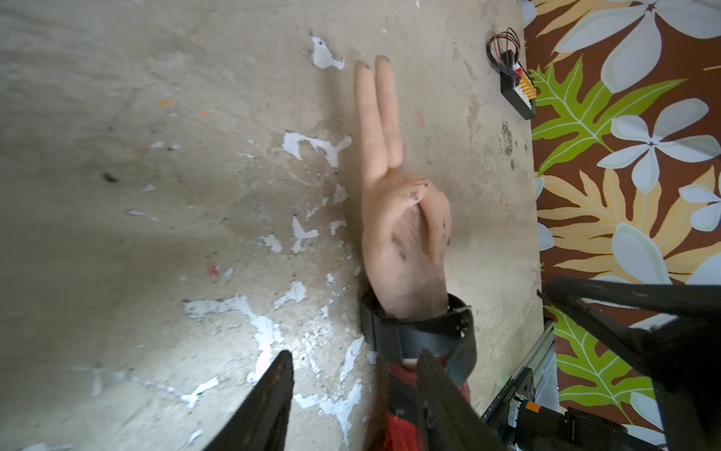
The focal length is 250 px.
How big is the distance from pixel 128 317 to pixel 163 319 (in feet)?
0.043

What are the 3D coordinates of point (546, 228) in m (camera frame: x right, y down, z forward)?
(0.452, 0.014, 0.605)

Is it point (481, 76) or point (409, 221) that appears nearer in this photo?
point (409, 221)

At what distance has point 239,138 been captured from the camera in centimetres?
14.9

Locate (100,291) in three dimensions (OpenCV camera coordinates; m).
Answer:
(-0.110, 0.028, 0.109)

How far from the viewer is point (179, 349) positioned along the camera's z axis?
4.95 inches

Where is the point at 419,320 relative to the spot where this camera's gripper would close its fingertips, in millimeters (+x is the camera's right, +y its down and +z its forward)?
(41, 10, 71)

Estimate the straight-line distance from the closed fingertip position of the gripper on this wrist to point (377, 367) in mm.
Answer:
138

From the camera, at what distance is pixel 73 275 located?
4.07 inches

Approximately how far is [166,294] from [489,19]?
21.70 inches

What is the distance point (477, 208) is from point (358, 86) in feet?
0.879

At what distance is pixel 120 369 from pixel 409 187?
0.163 metres

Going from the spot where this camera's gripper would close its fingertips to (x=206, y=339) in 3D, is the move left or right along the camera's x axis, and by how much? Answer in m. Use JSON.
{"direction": "left", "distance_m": 0.080}

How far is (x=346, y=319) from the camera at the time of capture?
0.641 feet

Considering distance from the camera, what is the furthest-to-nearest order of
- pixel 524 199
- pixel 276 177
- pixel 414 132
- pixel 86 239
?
1. pixel 524 199
2. pixel 414 132
3. pixel 276 177
4. pixel 86 239

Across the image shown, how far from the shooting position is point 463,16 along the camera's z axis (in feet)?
1.160

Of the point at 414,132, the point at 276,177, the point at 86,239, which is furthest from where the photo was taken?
the point at 414,132

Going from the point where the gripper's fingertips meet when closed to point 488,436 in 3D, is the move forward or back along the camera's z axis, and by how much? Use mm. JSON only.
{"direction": "back", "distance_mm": 36}

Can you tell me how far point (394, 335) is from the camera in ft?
0.529

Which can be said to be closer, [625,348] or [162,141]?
[162,141]

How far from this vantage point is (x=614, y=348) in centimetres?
15.0

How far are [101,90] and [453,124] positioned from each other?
31.9 centimetres

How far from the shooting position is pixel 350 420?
19.5cm

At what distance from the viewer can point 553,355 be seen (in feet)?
1.916

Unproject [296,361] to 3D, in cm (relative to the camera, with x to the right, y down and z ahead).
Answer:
(-4.0, 8.6, 16.6)

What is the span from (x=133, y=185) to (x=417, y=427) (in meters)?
0.218

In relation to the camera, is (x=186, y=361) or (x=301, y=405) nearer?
(x=186, y=361)
